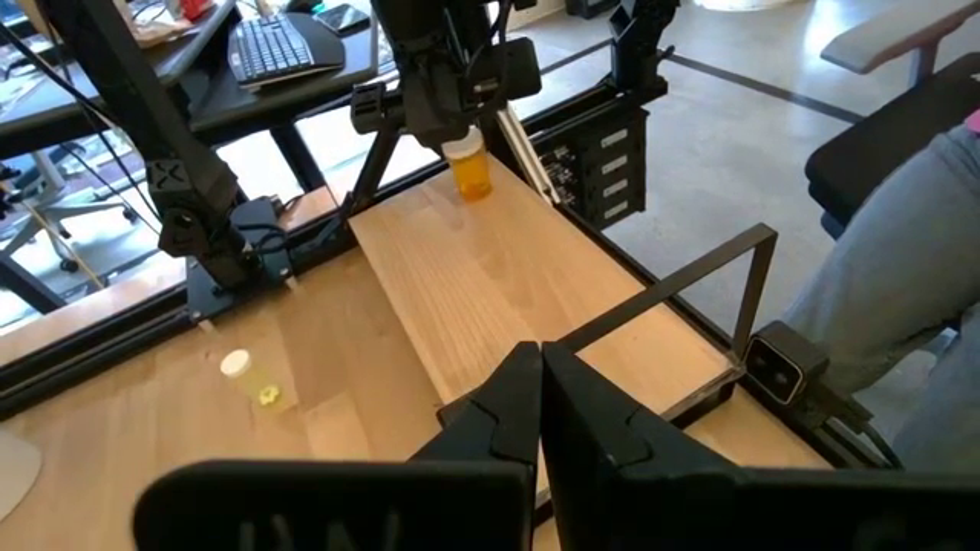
Operator: What forward distance along the gripper's pointing direction separates the fingertips from the white cap @ <236, 361>?
Robot: That'd be 30 cm.
Operator: How far apart sideways are the gripper tips and the white cap @ <236, 361>, and in what direction?
Robot: That's 25 cm to the left.
